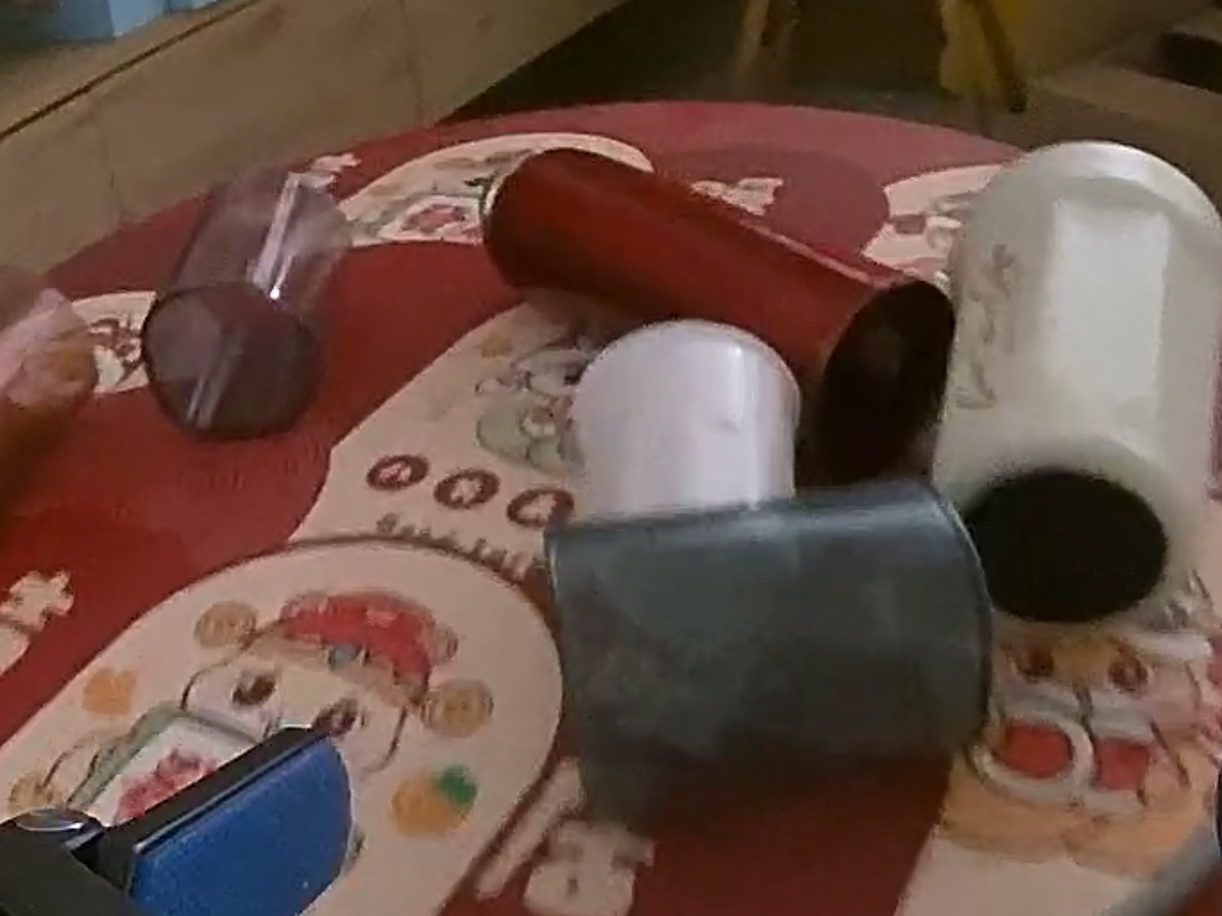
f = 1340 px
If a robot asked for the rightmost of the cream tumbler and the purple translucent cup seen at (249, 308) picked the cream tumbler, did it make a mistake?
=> No
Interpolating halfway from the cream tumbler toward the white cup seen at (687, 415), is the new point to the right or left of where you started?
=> Left
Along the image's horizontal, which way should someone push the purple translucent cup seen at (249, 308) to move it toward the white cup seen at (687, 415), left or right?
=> Right
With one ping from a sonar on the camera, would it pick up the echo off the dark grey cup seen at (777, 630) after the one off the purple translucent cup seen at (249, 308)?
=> No
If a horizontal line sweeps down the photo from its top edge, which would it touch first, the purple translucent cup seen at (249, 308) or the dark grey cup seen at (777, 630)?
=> The purple translucent cup
